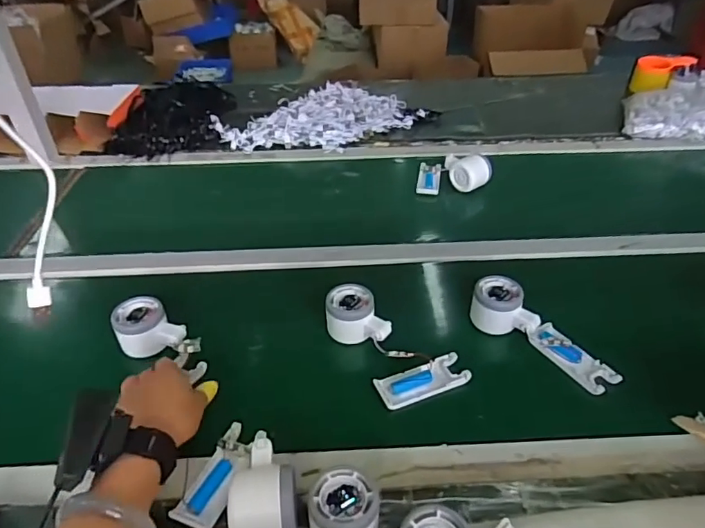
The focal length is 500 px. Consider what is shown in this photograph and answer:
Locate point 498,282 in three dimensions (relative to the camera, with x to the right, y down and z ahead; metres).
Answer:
(0.183, 0.023, 0.631)

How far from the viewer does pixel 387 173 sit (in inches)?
37.56

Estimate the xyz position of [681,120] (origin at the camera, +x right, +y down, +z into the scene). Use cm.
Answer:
(67.3, -29.3, 103.0)

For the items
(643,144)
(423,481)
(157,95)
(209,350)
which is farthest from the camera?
(157,95)

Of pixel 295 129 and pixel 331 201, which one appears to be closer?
pixel 331 201

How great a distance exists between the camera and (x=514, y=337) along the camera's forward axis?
632mm

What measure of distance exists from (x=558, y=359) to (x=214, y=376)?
403 millimetres

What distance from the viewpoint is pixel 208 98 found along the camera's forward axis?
1.224 metres

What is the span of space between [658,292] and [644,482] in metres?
0.346

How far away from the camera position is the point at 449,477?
18.67 inches

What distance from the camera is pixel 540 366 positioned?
609 mm

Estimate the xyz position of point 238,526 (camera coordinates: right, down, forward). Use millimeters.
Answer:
(-92, 212, 407)

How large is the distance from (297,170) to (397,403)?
1.892 feet

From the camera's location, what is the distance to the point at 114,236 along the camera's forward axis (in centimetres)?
82.6

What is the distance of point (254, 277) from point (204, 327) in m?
0.084

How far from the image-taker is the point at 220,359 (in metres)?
0.592

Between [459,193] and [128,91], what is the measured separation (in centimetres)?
78.7

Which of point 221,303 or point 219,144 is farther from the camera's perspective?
point 219,144

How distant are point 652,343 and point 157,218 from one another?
80.8cm

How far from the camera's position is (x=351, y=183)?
0.943 metres

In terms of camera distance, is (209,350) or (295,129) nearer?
(209,350)

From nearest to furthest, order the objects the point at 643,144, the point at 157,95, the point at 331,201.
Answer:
the point at 331,201
the point at 643,144
the point at 157,95

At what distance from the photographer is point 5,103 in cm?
91.6
